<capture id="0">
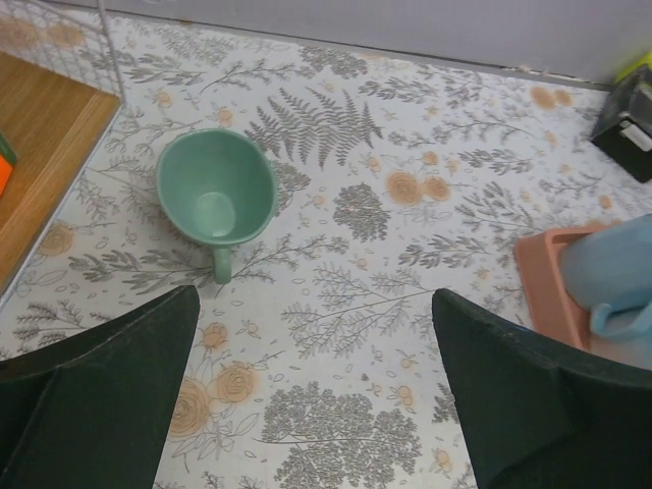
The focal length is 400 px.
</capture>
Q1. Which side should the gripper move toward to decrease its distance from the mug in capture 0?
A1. right

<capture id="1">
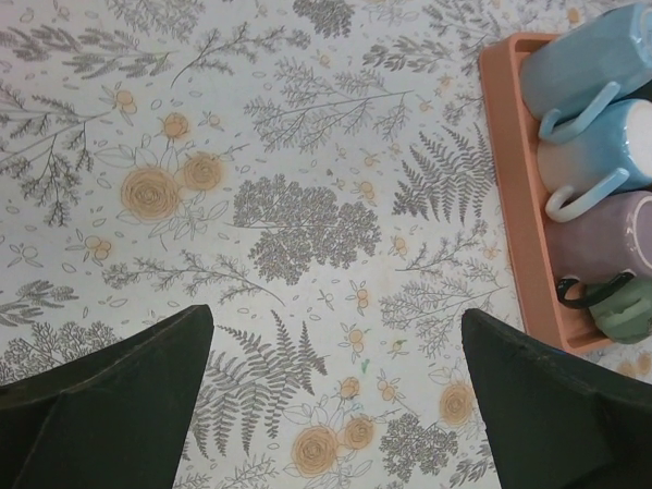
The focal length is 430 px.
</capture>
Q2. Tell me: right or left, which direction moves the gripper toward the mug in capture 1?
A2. right

